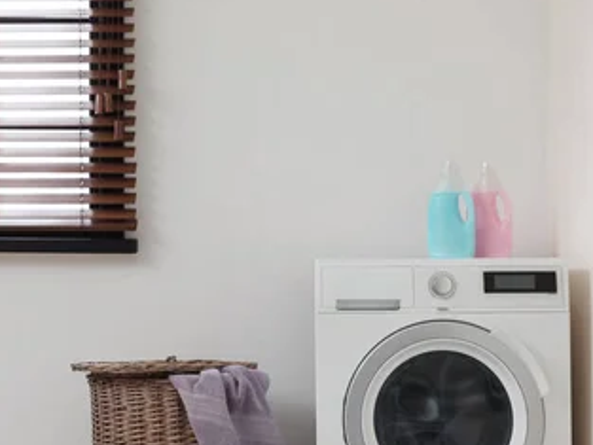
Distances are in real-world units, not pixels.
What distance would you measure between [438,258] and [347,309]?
0.27 metres

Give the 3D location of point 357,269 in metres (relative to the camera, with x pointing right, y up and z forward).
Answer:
(0.13, -0.10, 2.73)

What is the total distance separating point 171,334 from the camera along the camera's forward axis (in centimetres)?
321

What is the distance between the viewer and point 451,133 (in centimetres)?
321

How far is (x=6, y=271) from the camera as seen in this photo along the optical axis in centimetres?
321

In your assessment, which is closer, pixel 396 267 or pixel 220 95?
pixel 396 267

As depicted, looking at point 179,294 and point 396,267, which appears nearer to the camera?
point 396,267

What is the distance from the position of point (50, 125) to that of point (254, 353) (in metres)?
0.79

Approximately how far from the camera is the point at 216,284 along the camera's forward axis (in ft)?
10.5

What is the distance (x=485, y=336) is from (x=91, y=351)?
1.08m

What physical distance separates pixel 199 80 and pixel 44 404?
932mm

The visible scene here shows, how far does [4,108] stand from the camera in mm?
3228

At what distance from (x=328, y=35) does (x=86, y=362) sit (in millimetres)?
1046

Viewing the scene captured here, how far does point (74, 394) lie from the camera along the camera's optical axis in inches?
126

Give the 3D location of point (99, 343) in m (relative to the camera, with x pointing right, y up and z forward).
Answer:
(-0.51, -0.31, 3.21)

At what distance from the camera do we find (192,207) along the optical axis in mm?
3225

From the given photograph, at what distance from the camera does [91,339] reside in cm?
321

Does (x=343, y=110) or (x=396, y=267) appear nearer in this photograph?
(x=396, y=267)

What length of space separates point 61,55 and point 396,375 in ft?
4.05

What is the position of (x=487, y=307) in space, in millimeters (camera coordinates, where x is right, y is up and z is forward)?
(414, -185, 2696)

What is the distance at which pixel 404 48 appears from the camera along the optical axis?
3.23m
